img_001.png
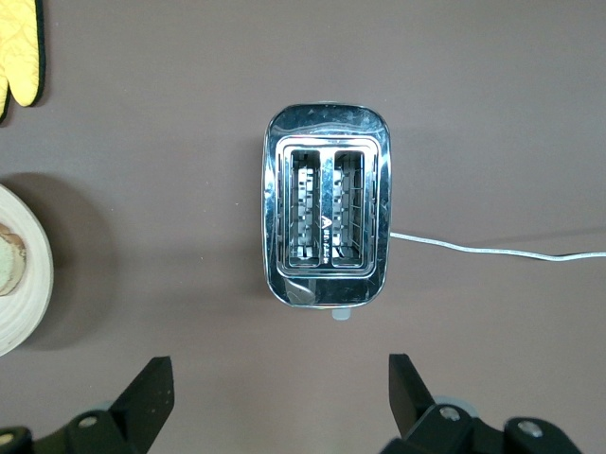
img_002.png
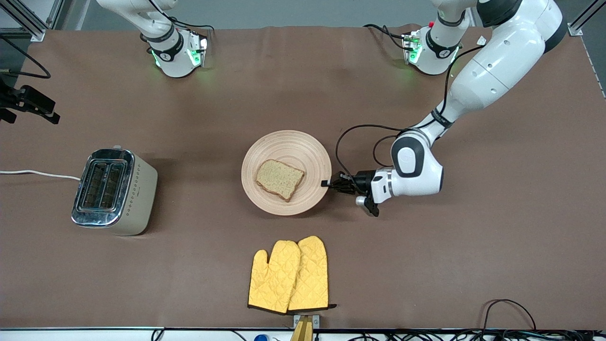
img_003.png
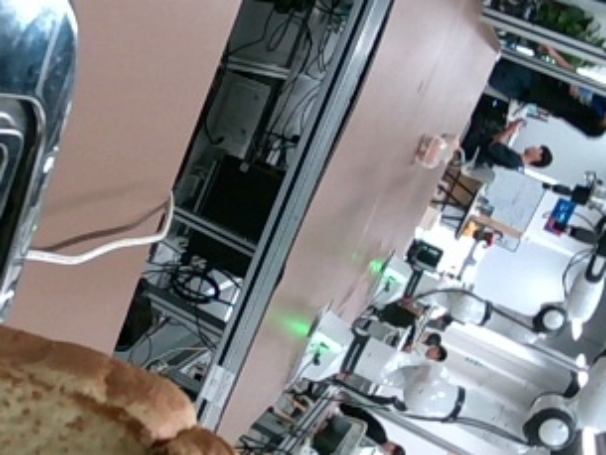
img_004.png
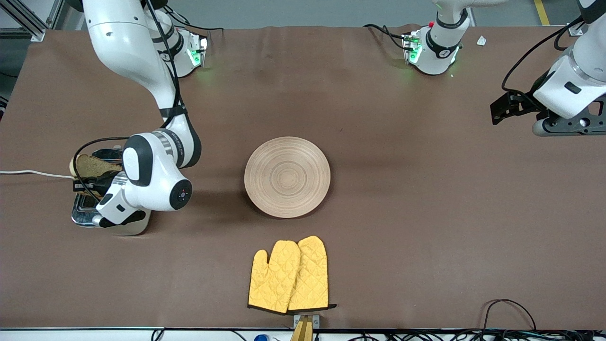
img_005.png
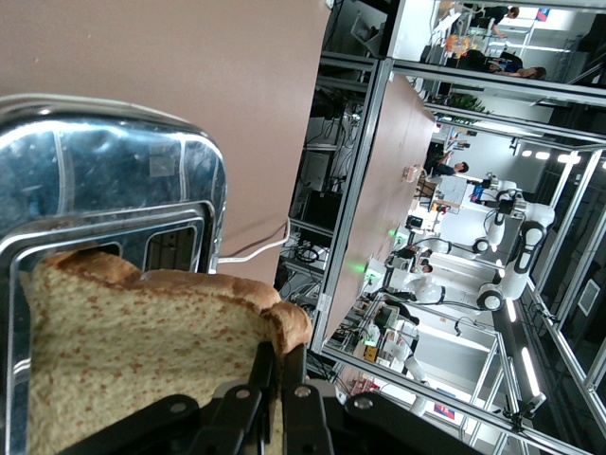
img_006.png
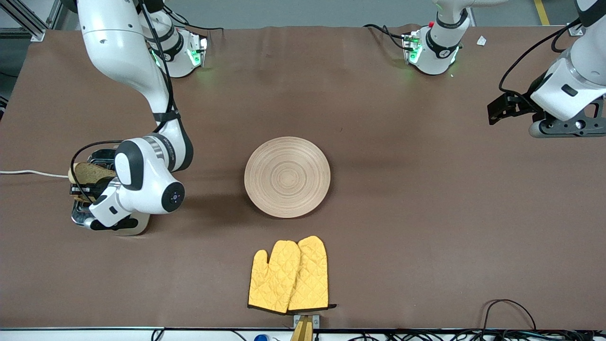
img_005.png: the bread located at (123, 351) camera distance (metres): 0.147
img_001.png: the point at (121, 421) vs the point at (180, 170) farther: point at (180, 170)
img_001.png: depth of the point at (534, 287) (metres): 0.632
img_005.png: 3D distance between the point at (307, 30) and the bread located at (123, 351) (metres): 0.622
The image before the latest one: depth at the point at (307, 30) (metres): 0.626
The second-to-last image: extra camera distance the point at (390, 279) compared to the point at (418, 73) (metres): 0.890
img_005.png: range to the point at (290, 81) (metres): 0.631
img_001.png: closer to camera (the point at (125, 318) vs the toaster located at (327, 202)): toaster located at (327, 202)
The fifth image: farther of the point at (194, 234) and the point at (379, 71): point at (379, 71)
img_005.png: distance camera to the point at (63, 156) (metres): 0.125
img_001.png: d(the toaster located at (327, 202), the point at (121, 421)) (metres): 0.349
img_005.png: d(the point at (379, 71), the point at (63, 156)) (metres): 1.341
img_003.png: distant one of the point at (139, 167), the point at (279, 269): point at (279, 269)
